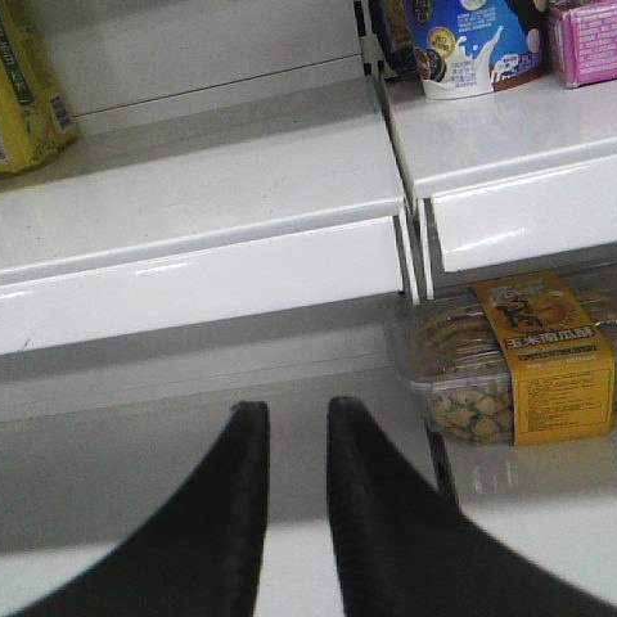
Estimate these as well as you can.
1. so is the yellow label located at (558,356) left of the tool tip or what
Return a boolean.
False
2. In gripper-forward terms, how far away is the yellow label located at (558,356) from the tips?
12.4 inches forward.
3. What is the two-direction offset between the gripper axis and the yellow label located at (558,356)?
7.9 inches right, 5.7 inches down.
